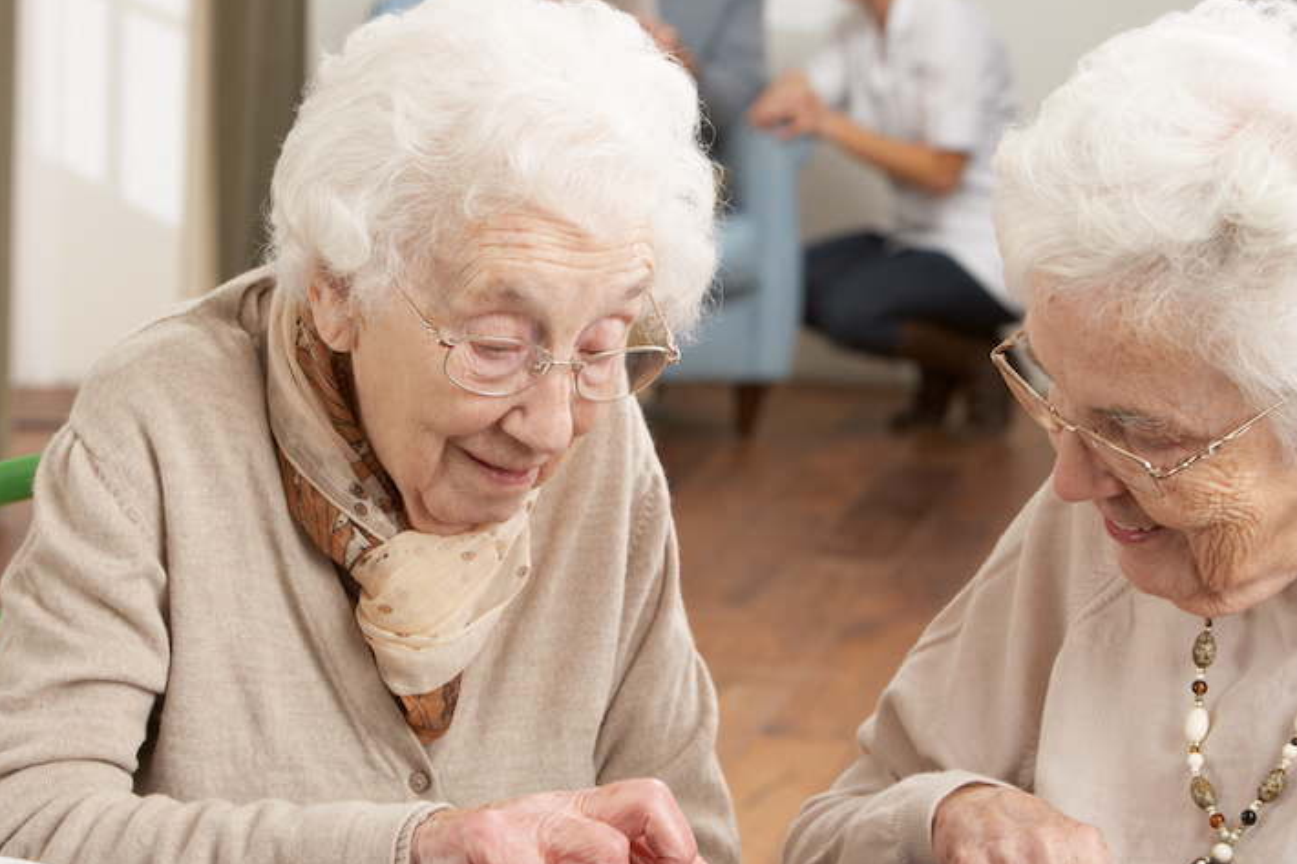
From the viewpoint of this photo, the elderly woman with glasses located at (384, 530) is 1.6 metres away.
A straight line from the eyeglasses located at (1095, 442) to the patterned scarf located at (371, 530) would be 0.4 metres long.
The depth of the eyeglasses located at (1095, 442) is 1.5 metres.
